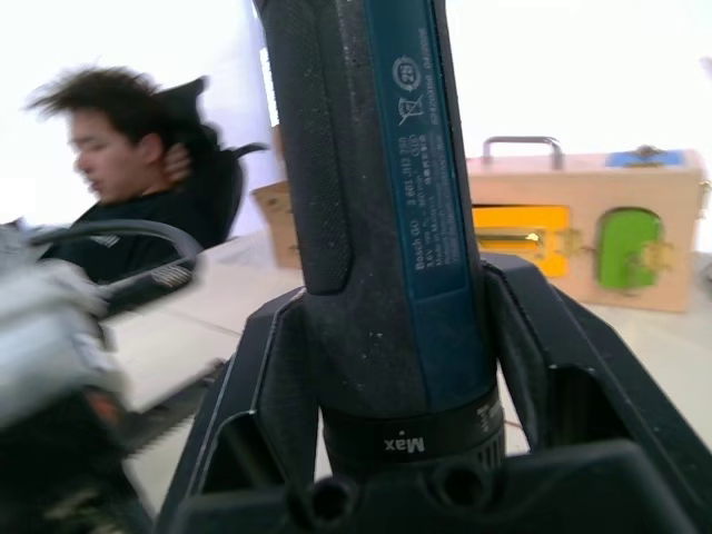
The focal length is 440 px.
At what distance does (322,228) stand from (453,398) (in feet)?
0.124

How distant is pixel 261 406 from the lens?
0.063 metres

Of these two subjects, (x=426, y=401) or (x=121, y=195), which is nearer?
(x=426, y=401)

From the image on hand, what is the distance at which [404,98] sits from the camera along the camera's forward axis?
7.0cm

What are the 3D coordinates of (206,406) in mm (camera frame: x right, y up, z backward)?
(-23, -21, -65)

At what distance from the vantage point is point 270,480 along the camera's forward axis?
65 millimetres

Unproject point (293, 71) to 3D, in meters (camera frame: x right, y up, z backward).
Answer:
(-0.011, 0.033, -0.072)

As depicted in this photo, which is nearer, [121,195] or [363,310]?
[363,310]

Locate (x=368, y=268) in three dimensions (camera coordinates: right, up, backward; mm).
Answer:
(2, 0, -75)

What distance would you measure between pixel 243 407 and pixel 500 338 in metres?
0.046

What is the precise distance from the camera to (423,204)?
7.3 cm

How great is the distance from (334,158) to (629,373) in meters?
0.055

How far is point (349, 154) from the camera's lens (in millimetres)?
73

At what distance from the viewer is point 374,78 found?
0.069 meters

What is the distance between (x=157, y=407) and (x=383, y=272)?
0.083m

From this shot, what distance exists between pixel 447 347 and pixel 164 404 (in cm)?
8.6

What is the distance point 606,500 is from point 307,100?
6.8cm

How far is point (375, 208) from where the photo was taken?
73 mm

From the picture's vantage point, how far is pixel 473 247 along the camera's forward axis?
78 mm

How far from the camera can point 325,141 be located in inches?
2.88

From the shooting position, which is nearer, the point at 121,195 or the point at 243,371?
the point at 243,371
